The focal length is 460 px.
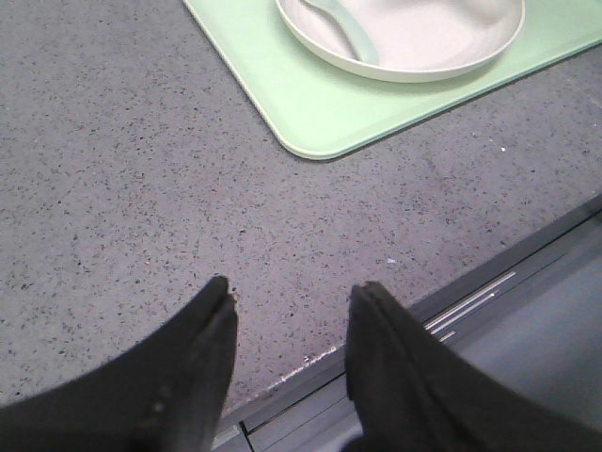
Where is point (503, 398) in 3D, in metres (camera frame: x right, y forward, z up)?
(0.031, 0.071, -0.029)

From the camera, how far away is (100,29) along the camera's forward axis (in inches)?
16.49

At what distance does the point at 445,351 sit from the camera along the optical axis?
8.5cm

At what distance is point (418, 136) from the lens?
36.4cm

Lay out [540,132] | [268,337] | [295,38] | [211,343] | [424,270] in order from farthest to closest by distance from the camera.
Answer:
[295,38]
[540,132]
[424,270]
[268,337]
[211,343]

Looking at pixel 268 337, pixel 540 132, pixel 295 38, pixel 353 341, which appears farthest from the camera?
pixel 295 38

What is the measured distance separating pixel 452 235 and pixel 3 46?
15.95 inches

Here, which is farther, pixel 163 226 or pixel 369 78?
pixel 369 78

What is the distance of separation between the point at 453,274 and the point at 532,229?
0.231ft

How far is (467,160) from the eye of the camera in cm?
35.2

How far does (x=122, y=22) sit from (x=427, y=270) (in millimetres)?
346

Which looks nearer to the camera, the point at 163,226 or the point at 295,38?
the point at 163,226

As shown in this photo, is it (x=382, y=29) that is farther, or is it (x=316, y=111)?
(x=382, y=29)

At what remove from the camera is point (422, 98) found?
0.381 meters

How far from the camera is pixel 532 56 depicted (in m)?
0.414

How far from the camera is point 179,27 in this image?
42.3 centimetres

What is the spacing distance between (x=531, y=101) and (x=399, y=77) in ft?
0.386

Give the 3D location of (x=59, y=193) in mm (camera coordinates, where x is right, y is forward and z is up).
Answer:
(-168, 323, 8)

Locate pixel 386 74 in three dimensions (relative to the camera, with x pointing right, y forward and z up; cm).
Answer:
(6.7, 36.6, 10.3)

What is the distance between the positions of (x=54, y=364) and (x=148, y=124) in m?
0.182

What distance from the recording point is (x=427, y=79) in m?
0.369

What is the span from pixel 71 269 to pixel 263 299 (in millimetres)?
123

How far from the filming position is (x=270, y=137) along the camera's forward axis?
35.7 centimetres
